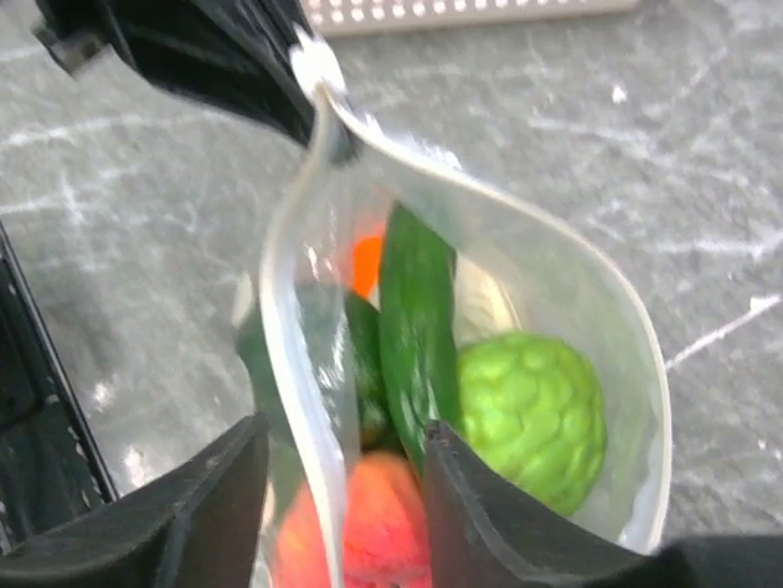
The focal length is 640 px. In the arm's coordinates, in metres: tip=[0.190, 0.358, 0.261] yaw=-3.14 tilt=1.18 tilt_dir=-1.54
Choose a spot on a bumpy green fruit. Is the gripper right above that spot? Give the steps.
Bumpy green fruit: pixel (531, 390)
Where the gripper would land: (368, 472)
Error right in the image ≈ 0.056 m
Error up in the image ≈ 0.025 m
Image right, in the arm's axes = (cos(yaw), sin(yaw)) = (cos(-3.14), sin(-3.14)) = (-1.000, -0.002)
Image up, in the arm's axes = (-sin(yaw), cos(yaw)) = (0.002, -1.000)
Move = error right × image right + error up × image up = 0.056 × (-1.000, -0.002) + 0.025 × (0.002, -1.000) = (-0.056, -0.025) m
Goal = tip + move = (0.190, 0.358) + (-0.056, -0.025) = (0.134, 0.333) m
Length of the move = √((-0.056)² + (-0.025)²) = 0.061 m
Lined up (within 0.02 m)? 0.061 ≥ 0.02, so no
